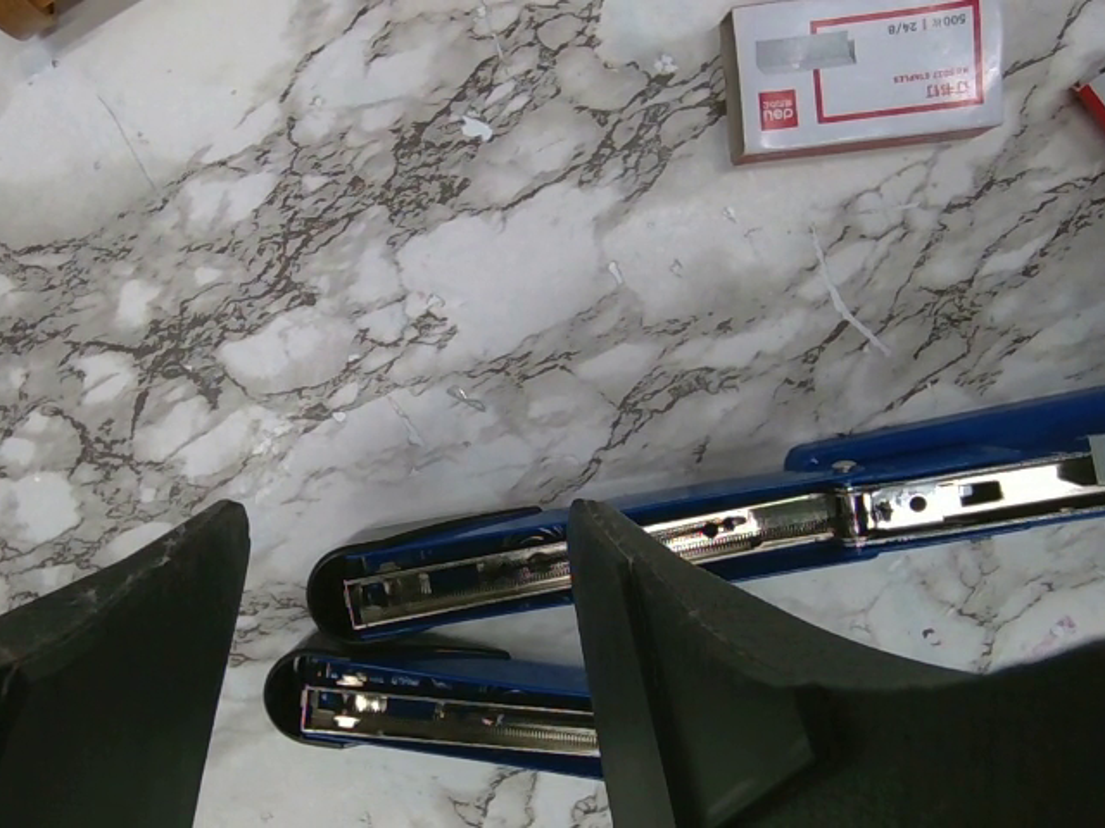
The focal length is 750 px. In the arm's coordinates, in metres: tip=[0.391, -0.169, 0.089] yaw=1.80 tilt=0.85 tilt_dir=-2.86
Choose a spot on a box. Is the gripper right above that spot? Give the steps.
Box: pixel (853, 73)
Where the gripper would land: (434, 481)
Error right in the picture ~ 0.112 m
Error up in the picture ~ 0.110 m
Picture right, in the arm's axes = (cos(yaw), sin(yaw)) = (cos(1.80), sin(1.80)) = (-0.227, 0.974)
Picture up, in the arm's axes = (-sin(yaw), cos(yaw)) = (-0.974, -0.227)
Move = error right * picture right + error up * picture up = 0.112 * (-0.227, 0.974) + 0.110 * (-0.974, -0.227) = (-0.133, 0.084) m
New position = tip + move = (0.391, -0.169) + (-0.133, 0.084) = (0.258, -0.085) m
Length of the move = sqrt((-0.133)**2 + 0.084**2) = 0.157 m
Lined up (within 0.02 m)? 0.157 >= 0.02, so no
